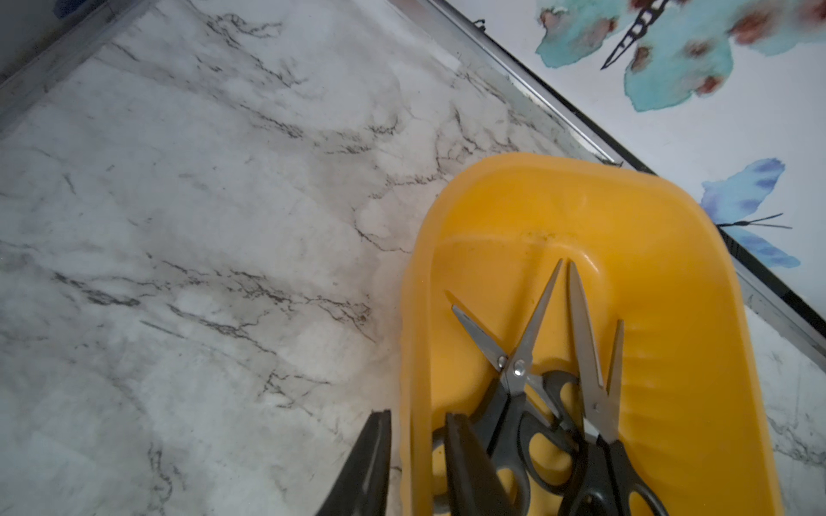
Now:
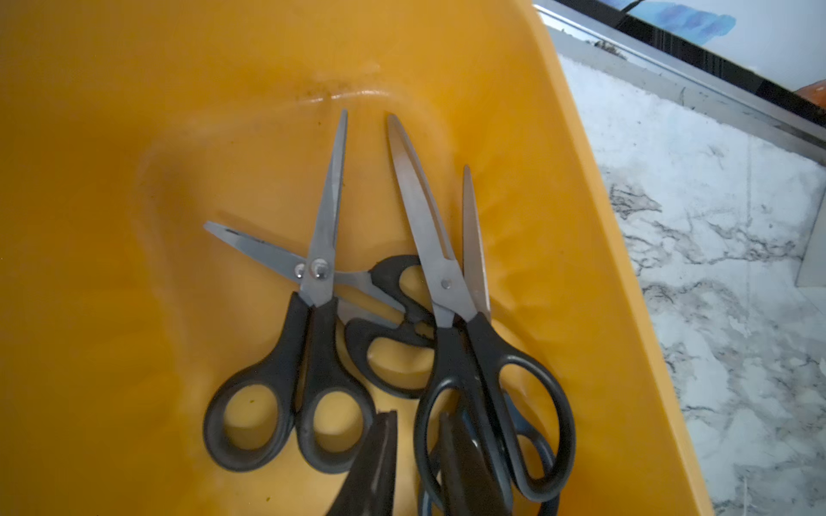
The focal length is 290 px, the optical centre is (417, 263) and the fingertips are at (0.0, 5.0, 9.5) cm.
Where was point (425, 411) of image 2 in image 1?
[570, 511]
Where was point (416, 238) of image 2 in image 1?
[579, 364]
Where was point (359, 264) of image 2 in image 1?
[536, 368]
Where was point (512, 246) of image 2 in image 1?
[644, 395]
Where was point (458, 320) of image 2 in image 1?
[601, 440]
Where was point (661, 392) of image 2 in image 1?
out of view
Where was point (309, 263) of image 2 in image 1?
[513, 360]
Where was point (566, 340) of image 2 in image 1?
[682, 487]
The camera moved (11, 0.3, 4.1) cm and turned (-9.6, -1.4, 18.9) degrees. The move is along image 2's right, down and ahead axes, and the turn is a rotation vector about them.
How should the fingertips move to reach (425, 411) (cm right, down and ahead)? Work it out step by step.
In image 1: (570, 511)
Lens distortion: small
Corrected for the turn = (570, 511) rotated by (9.6, 1.4, -18.9) degrees = (622, 385)
Shift in x = 622 - 425 = 197 px
Pixels from centre = 622 - 417 = 205 px
Depth = (focal length * move right - pixels from centre * move ahead) / shift = (290 * 11 - 205 * 4.1) / 197 = (3190 - 840.5) / 197 = 2349.5 / 197 = 11.9 cm
Right of the camera: about 0.3 cm
Down from the camera: about 5.7 cm
From the fingertips = (right, down, depth) - fingertips = (0.3, 5.7, 11.9) - (0.0, 5.0, 9.5) = (0.3, 0.7, 2.4) cm
If I closed now, would that point be between the fingertips? no
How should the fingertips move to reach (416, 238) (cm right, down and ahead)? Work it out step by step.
In image 1: (579, 364)
Lens distortion: small
Corrected for the turn = (579, 364) rotated by (9.6, 1.4, -18.9) degrees = (600, 257)
Shift in x = 600 - 416 = 184 px
Pixels from centre = 600 - 417 = 183 px
Depth = (focal length * move right - pixels from centre * move ahead) / shift = (290 * 11 - 183 * 4.1) / 184 = (3190 - 750.3) / 184 = 2439.7 / 184 = 13.3 cm
Right of the camera: about 0.0 cm
Down from the camera: about -1.0 cm
From the fingertips = (right, down, depth) - fingertips = (0.0, -1.0, 13.3) - (0.0, 5.0, 9.5) = (0.0, -6.0, 3.8) cm
If I closed now, would that point be between the fingertips? no
